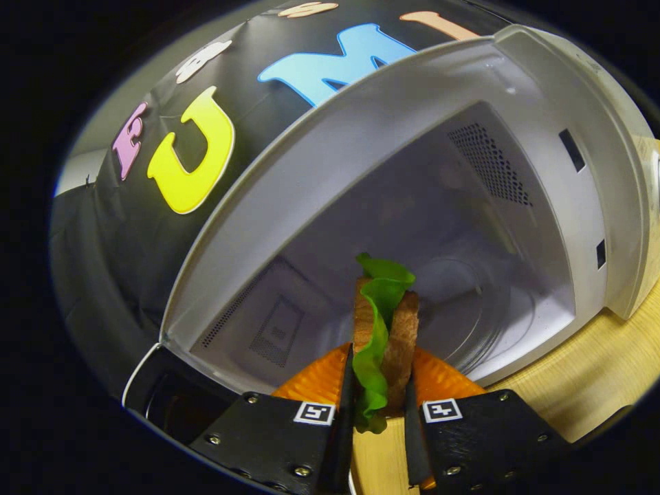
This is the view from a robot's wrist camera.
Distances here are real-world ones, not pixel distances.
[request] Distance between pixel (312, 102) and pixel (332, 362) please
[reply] ~45.9 centimetres
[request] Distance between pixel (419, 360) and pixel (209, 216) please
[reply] ~49.0 centimetres
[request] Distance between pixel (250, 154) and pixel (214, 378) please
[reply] ~42.2 centimetres
